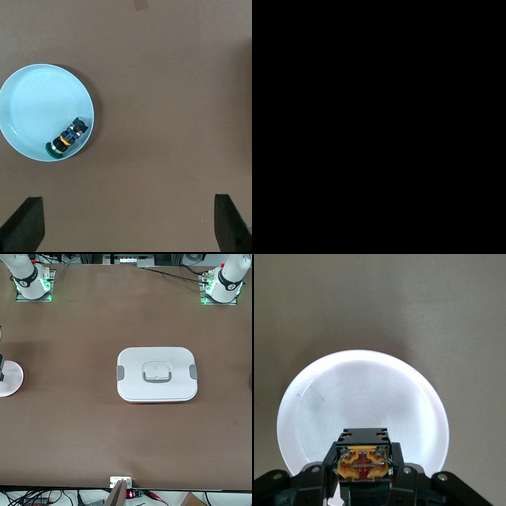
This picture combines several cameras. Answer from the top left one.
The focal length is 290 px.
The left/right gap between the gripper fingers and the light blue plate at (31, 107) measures 21 cm left.
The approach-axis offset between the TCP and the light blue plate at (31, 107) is 38 cm.
